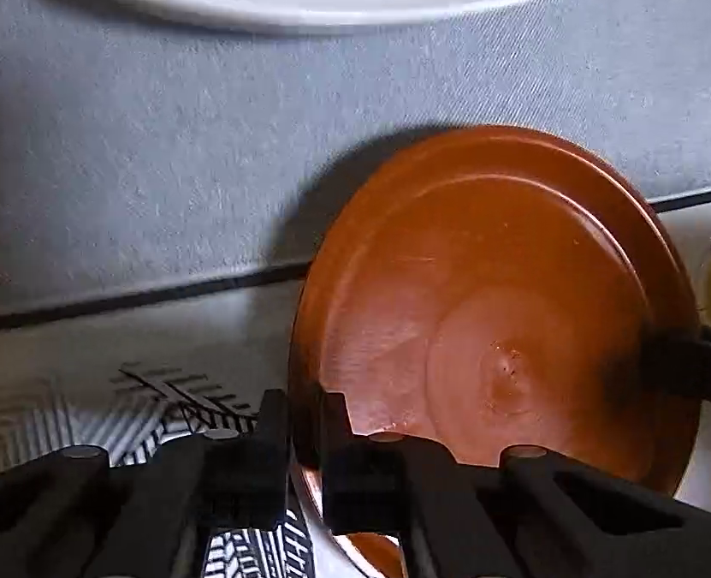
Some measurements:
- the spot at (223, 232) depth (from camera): 0.17 m.
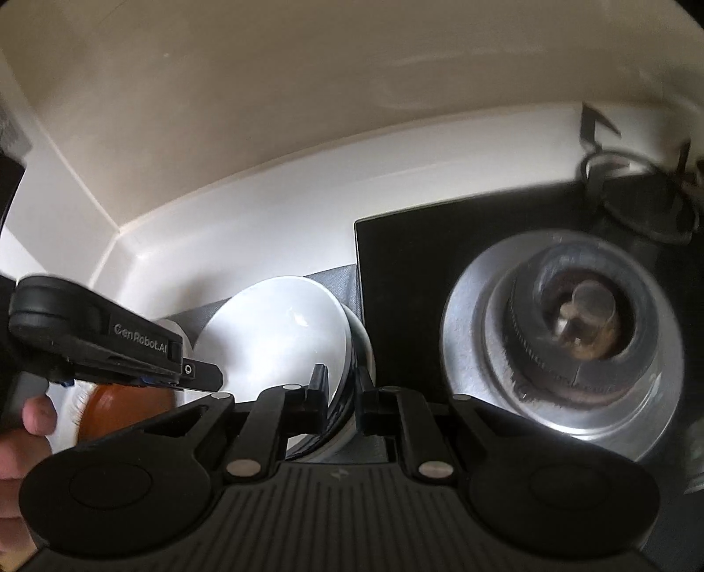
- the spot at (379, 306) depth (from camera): 0.26 m.
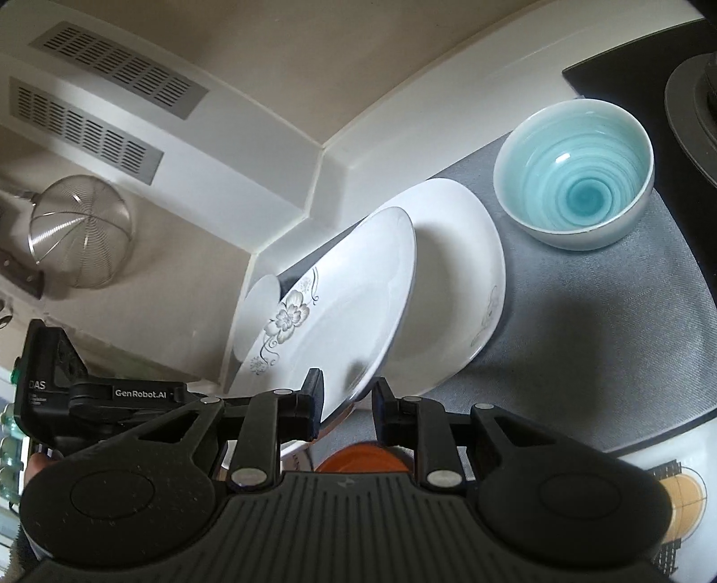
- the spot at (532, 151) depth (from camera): 0.21 m.
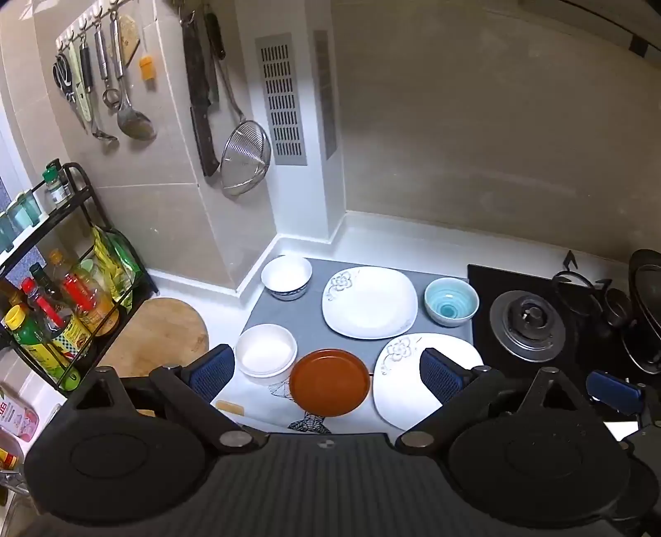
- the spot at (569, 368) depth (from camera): 0.51 m.
